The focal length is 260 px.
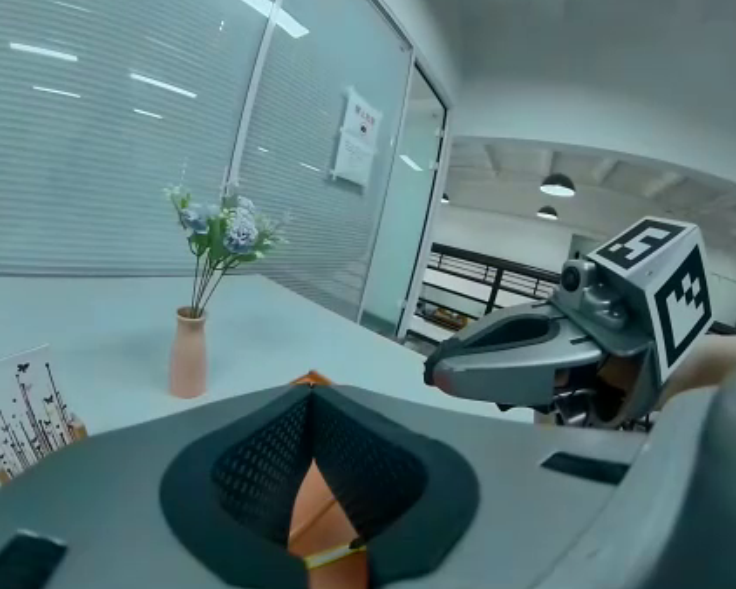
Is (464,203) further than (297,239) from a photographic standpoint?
Yes

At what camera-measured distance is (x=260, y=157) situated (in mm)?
869

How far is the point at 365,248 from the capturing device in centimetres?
172.5

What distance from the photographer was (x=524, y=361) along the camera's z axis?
0.486 ft

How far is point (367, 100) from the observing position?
125.5 cm

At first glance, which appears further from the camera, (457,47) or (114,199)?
(457,47)

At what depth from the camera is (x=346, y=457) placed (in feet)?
0.288

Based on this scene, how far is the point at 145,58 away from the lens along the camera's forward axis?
39.3cm

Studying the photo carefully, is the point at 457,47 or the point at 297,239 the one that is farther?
the point at 457,47

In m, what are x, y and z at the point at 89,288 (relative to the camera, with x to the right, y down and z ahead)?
(-0.716, 0.017, 0.463)

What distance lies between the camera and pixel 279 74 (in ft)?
2.552

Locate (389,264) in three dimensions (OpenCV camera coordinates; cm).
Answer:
(18.8, -25.7, 224.9)

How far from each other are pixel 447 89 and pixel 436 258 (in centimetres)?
197.6

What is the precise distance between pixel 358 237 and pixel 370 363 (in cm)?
114.3

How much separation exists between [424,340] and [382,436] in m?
3.079

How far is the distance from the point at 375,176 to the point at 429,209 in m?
1.178

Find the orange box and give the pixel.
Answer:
(323,511)

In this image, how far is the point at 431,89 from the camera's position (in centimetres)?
197.5
